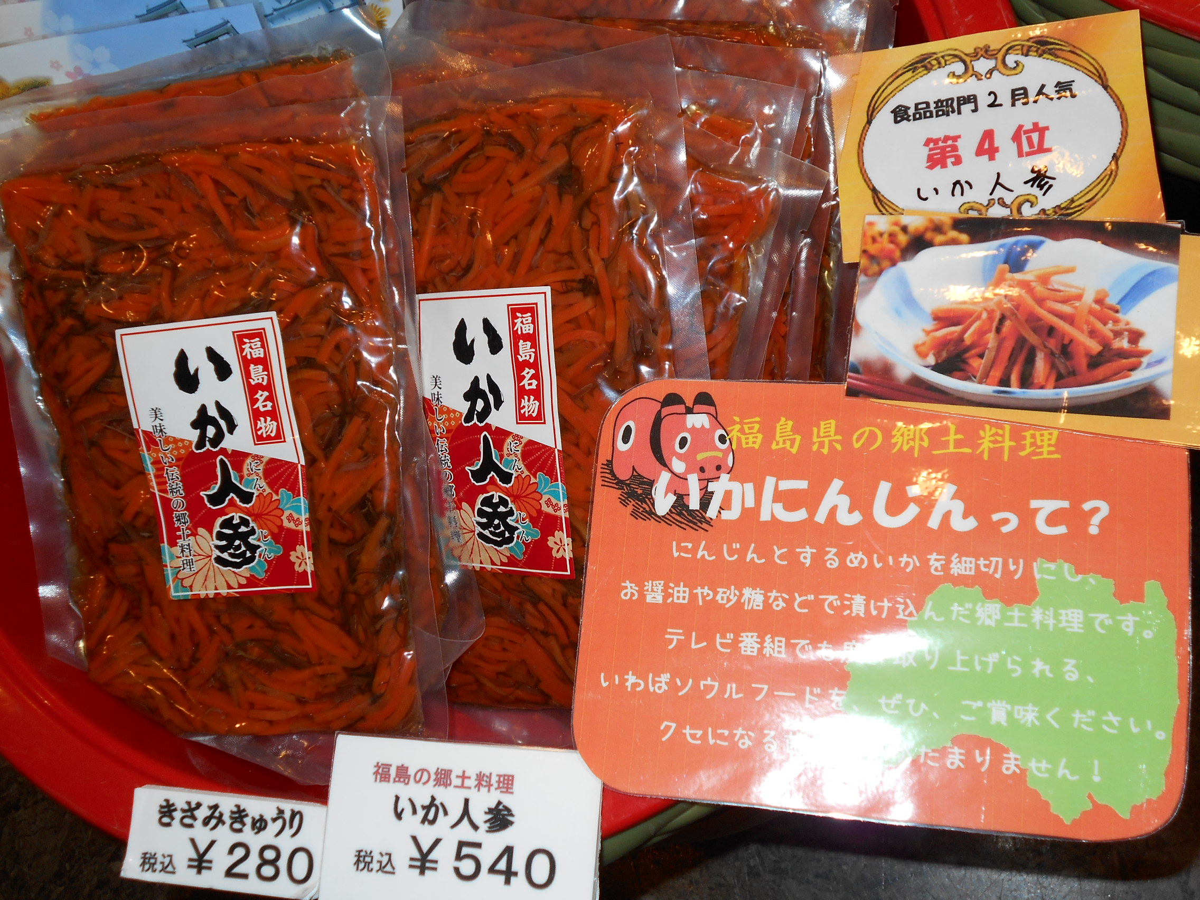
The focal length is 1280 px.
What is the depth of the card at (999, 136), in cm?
44.7
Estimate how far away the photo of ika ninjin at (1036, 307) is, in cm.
43.2
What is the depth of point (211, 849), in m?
0.49
